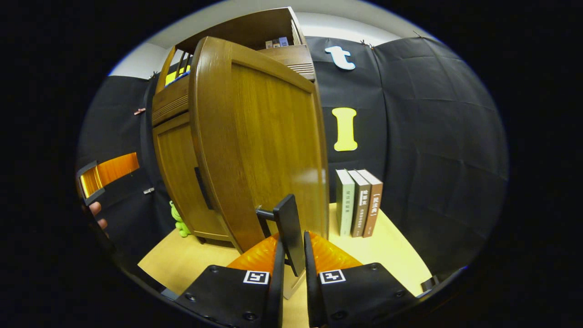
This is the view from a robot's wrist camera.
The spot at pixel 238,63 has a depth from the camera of 0.10 meters.
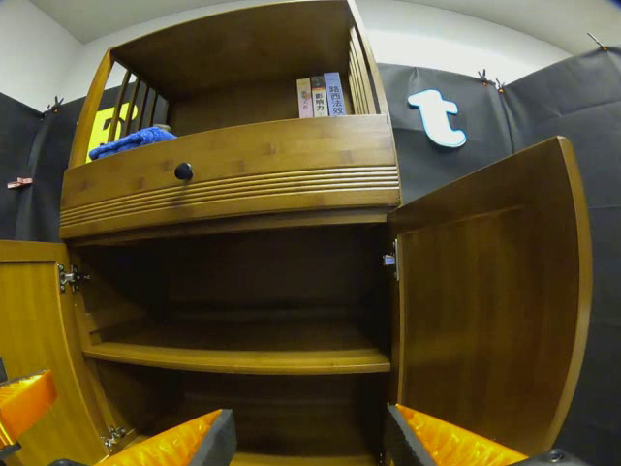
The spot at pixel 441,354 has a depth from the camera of 0.25 meters.
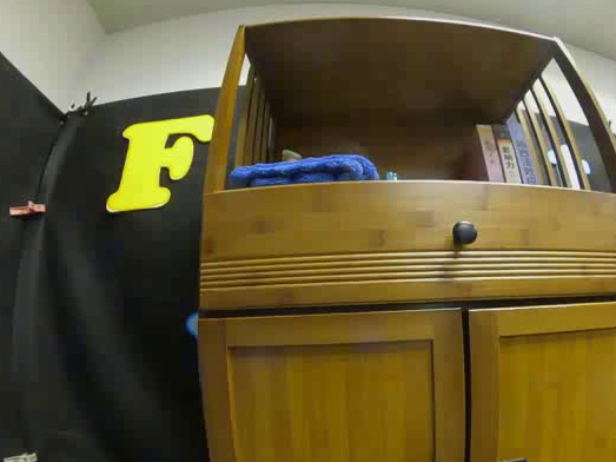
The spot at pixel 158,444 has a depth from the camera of 0.72 meters.
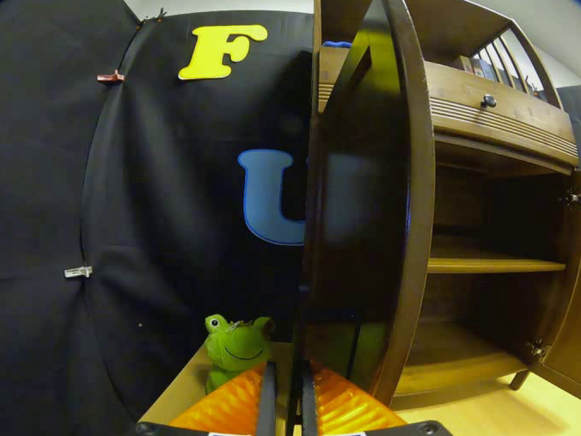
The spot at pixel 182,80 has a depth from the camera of 0.77 meters.
